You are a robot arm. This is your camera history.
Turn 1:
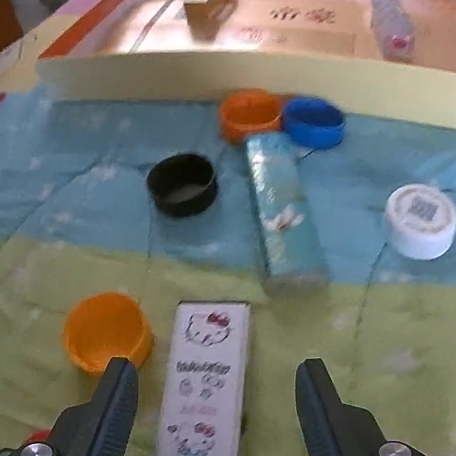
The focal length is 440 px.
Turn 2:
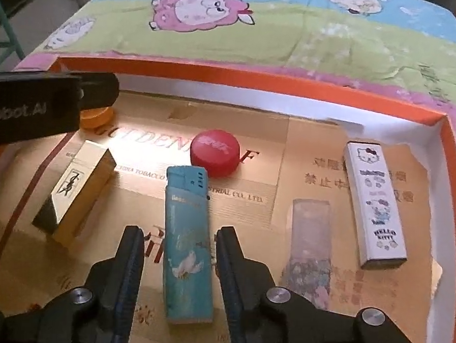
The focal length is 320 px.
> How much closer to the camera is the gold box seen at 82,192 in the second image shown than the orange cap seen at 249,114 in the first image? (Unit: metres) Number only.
0.043
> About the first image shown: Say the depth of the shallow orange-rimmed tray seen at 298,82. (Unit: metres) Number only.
0.207
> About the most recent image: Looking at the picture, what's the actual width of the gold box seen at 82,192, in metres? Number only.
0.024
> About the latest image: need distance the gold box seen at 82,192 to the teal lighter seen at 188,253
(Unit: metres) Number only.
0.068
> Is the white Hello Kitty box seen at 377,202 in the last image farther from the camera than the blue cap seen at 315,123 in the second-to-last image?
no
